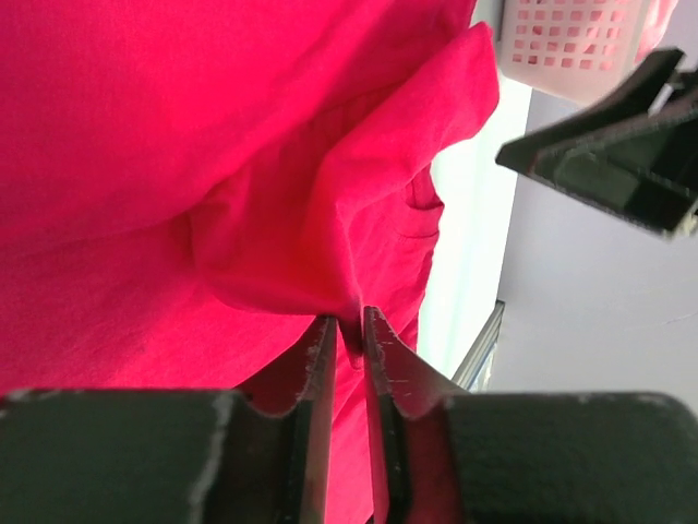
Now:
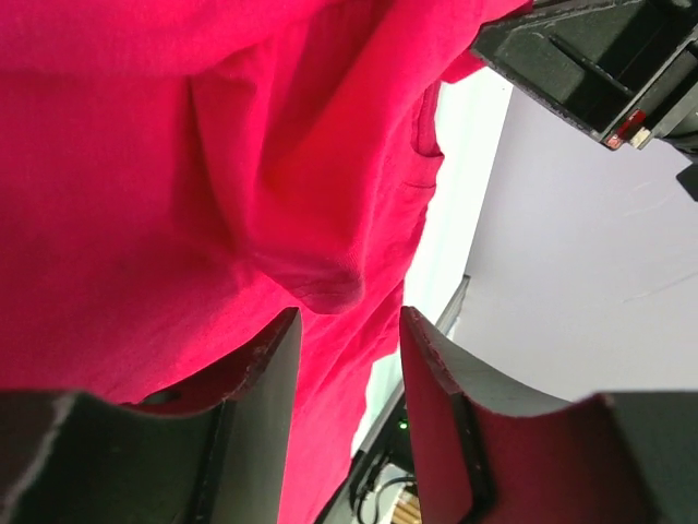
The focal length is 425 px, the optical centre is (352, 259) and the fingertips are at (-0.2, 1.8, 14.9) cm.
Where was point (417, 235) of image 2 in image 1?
[423, 279]
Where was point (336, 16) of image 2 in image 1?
[307, 130]
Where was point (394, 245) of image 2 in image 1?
[399, 291]
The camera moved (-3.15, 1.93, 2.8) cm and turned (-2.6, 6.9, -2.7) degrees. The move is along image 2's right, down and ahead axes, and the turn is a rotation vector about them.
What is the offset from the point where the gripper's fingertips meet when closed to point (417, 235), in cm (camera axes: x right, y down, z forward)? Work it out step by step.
Match in image 1: (423, 279)
Lens distortion: small
With the camera's turn undone = (423, 279) rotated by (2.6, -6.9, 2.7) degrees = (371, 262)
Parallax in x = 371 - 417 = -46 px
Pixels from centre = 371 - 352 = 19 px
Depth = (focal length · move right - pixels from centre · move ahead) / parallax = (425 · (-3.15) - 19 · 2.8) / (-46) = (-1338.75 - 53.2) / (-46) = -1391.95 / (-46) = 30.3 cm
Right of the camera = (x - centre x) · depth / focal length = (417 - 352) · 30.3 / 425 = 4.6 cm
Down from the camera = (y - centre y) · depth / focal length = (235 - 259) · 30.3 / 425 = -1.7 cm
Offset = (right, down, depth) - fingertips = (4.6, -1.7, 30.3) - (-0.2, 1.8, 14.9) = (4.8, -3.5, 15.4) cm
Would the fingertips close on that exact spot? no
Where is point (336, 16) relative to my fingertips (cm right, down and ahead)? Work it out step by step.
Match in image 1: (307, 130)
Lens distortion: small
With the camera's turn undone = (307, 130) rotated by (2.6, -6.9, 2.7) degrees = (260, 103)
Parallax in y = 103 - 16 = 87 px
Pixels from centre = 103 - 259 = -156 px
Depth = (focal length · move down - pixels from centre · move ahead) / parallax = (425 · 1.93 - (-156) · 2.8) / 87 = (820.25 - (-436.8)) / 87 = 1257.05 / 87 = 14.4 cm
Right of the camera = (x - centre x) · depth / focal length = (336 - 352) · 14.4 / 425 = -0.5 cm
Down from the camera = (y - centre y) · depth / focal length = (16 - 259) · 14.4 / 425 = -8.2 cm
Offset = (right, down, depth) - fingertips = (-0.5, -8.2, 14.4) - (-0.2, 1.8, 14.9) = (-0.3, -10.0, -0.5) cm
Would the fingertips close on that exact spot? no
